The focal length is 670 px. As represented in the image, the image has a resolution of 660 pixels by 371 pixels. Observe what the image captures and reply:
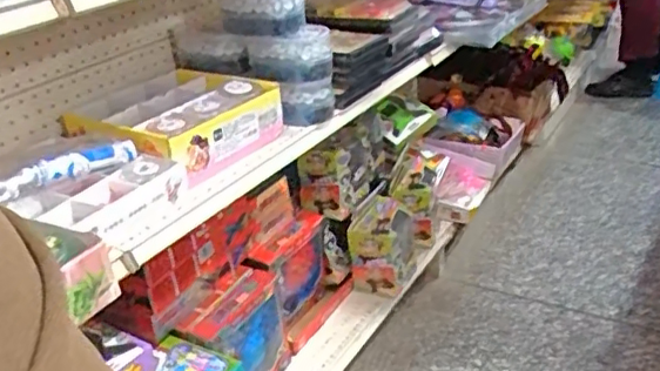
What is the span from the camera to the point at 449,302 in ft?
5.439

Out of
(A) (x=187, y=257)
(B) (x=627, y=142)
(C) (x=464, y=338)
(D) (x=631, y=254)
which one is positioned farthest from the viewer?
(B) (x=627, y=142)

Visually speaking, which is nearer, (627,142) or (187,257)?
(187,257)

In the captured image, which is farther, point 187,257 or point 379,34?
point 379,34

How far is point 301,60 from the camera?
1102 mm

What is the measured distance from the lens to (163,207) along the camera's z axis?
0.902 metres

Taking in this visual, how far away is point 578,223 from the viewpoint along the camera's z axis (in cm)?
198.2

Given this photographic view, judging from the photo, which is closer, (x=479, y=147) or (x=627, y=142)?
(x=479, y=147)

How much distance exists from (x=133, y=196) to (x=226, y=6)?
38.1 centimetres

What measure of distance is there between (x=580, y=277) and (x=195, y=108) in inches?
45.40

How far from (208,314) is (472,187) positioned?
99.9 cm

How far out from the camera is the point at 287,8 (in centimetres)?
107.4

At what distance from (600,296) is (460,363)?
44.1 cm

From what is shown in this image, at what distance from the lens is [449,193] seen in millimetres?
1751

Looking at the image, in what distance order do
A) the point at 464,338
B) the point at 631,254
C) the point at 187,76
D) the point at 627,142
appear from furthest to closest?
1. the point at 627,142
2. the point at 631,254
3. the point at 464,338
4. the point at 187,76

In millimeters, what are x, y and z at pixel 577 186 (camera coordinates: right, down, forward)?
(809, 2, 2208)

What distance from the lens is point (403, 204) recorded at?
4.904 feet

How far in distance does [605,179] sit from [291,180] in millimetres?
1319

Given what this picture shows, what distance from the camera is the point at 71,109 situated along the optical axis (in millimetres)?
1083

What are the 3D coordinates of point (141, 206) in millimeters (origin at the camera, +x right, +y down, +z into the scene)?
(-245, 27, 875)

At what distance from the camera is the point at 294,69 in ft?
3.658

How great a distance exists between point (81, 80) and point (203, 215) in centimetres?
32.5

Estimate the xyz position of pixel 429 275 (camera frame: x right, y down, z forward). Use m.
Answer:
(0.254, 0.230, 1.724)
